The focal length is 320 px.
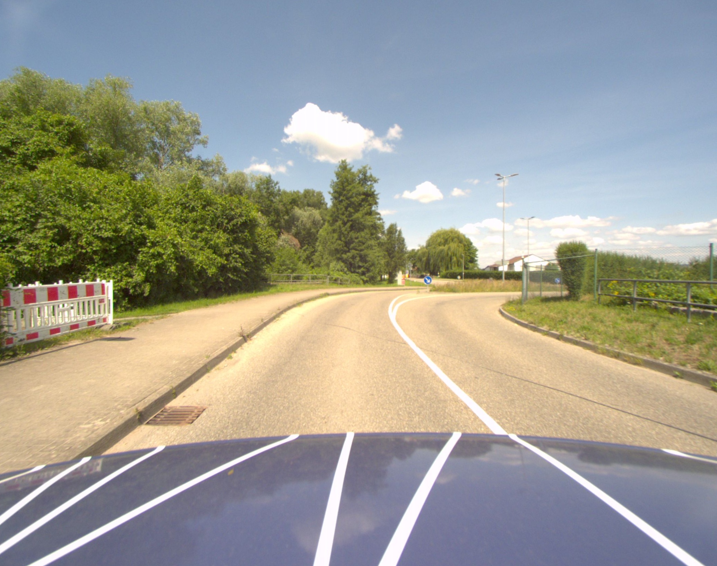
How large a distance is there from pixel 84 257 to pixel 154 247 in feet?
6.80

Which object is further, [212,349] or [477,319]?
[477,319]

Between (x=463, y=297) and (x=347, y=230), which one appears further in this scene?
(x=347, y=230)

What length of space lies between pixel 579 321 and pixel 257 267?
57.8ft

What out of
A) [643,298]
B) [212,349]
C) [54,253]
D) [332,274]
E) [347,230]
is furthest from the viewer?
[347,230]

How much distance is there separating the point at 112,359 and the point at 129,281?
22.1 feet

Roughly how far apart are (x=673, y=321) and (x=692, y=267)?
17.5 m

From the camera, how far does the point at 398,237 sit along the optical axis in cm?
5180

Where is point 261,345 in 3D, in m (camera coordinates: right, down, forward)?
(-2.29, 1.45, 7.34)

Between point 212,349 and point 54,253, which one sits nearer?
point 212,349

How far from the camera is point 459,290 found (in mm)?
24007

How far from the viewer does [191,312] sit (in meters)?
10.7

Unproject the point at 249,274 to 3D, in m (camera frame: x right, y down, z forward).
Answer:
(-7.19, -0.59, 20.48)

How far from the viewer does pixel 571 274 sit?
13.2 meters

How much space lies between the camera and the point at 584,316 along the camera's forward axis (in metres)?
9.37

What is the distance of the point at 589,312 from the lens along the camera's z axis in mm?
10281

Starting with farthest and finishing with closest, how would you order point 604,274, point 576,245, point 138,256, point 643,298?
point 604,274 > point 576,245 > point 138,256 > point 643,298

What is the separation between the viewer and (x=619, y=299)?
1052cm

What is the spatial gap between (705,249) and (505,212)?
19.4 meters

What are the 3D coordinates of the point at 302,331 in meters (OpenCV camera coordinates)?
(-1.62, 1.38, 8.99)

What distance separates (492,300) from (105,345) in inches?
724

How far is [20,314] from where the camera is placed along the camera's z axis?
513 centimetres

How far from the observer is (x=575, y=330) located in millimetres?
8142
